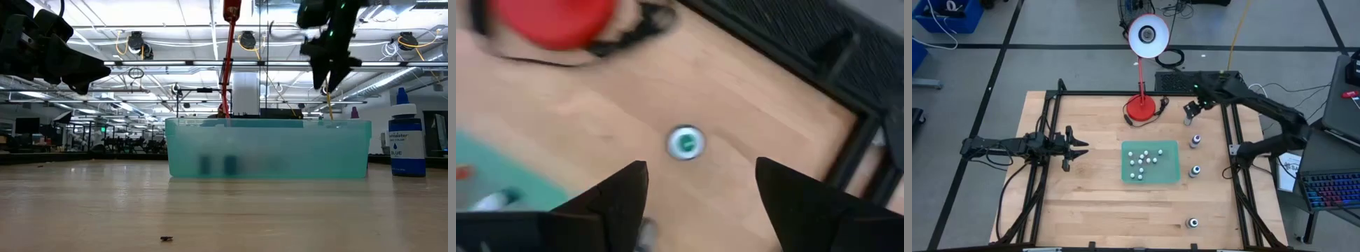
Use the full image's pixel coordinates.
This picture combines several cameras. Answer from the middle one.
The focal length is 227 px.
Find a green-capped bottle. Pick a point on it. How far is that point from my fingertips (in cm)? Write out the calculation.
Where the fingertips would meet: pixel (702, 165), depth ≈ 10.9 cm
Green-capped bottle: pixel (685, 142), depth ≈ 27.9 cm
Forward = object depth − fingertip depth = 27.9 − 10.9 = 17.0 cm
Right of the fingertips ≈ -0.5 cm
Down from the fingertips ≈ 0.1 cm
Distance = √(forward² + right² + down²) = √(17.0² + (-0.5)² + 0.1²) = 17.0 cm
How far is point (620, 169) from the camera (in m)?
0.281
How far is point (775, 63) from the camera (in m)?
0.292
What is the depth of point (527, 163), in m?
0.277
